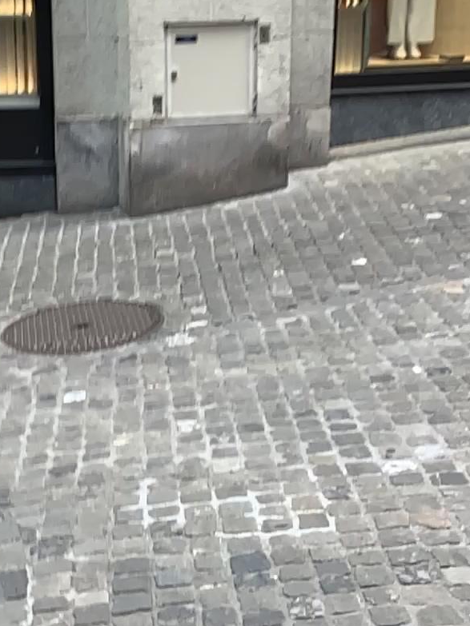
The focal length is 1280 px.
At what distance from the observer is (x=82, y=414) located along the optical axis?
445 centimetres

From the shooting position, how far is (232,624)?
297cm

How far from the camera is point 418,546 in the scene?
10.8 ft

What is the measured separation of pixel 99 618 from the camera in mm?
3047

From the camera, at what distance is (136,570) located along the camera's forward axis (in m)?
3.28

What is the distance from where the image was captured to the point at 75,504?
3.71 m
